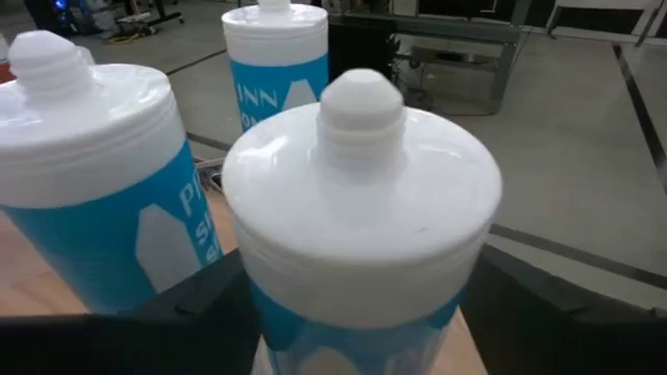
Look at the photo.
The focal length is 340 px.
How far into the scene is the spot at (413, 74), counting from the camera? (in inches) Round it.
I'd estimate 108 inches.
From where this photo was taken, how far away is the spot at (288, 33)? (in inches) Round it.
Maybe 6 inches.
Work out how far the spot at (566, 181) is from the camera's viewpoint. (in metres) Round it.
It's 1.75 metres away.
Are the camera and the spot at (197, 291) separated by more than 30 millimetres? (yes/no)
yes
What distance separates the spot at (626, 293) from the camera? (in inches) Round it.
It's about 49 inches away.
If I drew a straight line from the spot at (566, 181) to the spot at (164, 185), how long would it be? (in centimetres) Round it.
They're about 210 centimetres apart.
